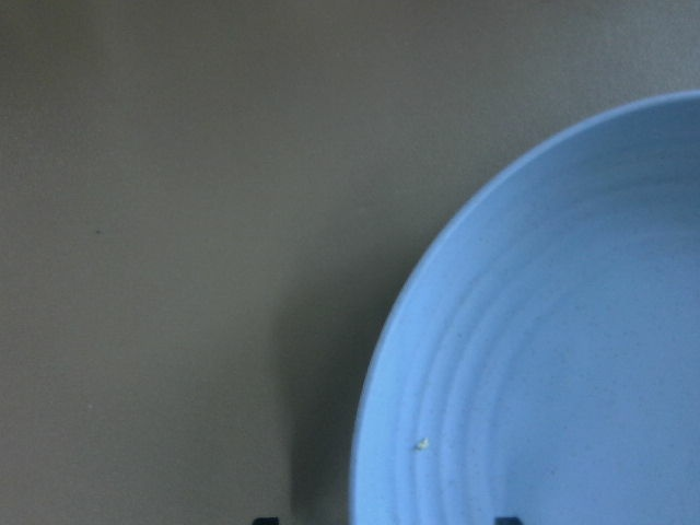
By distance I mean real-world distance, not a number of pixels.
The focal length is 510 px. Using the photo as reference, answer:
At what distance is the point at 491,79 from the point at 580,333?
3.53 inches

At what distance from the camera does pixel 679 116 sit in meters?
0.152

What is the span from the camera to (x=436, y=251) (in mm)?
143

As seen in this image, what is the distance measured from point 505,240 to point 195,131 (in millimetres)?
106

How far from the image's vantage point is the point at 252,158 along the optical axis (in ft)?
0.549

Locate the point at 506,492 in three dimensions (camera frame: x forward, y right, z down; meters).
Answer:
(0.161, 0.050, 0.072)

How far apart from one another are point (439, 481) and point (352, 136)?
11.4 cm

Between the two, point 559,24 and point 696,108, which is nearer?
point 696,108

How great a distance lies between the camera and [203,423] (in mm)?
161

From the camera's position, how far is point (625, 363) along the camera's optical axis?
166mm

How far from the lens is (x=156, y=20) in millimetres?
169

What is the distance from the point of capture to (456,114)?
17.1 centimetres

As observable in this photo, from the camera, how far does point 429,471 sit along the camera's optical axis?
158 mm

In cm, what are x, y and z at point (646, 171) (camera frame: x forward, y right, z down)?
(16.2, 9.4, -3.0)

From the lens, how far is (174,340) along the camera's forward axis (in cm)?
16.2

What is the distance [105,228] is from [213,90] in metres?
0.057

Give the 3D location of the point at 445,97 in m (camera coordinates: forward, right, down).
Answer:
(0.172, 0.032, -0.057)

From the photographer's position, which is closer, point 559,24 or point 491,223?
point 491,223

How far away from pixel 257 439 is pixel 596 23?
181 mm

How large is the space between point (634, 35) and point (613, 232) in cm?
7.1
